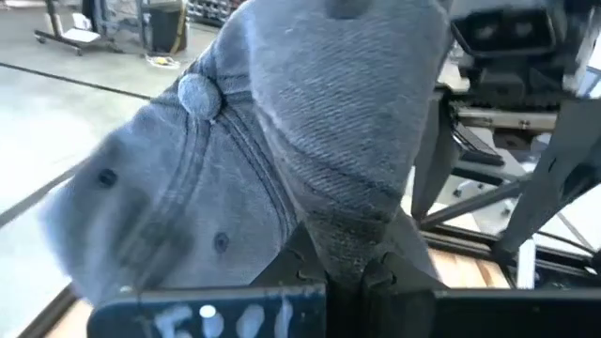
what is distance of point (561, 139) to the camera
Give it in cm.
Approx. 15.6 centimeters

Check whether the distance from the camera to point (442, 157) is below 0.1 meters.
No

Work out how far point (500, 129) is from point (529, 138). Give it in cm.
Approx. 1.7 centimeters

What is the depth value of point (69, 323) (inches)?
Approx. 17.0 inches

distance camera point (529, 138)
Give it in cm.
Approx. 18.6 centimeters

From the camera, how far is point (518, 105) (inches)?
Approx. 7.2 inches

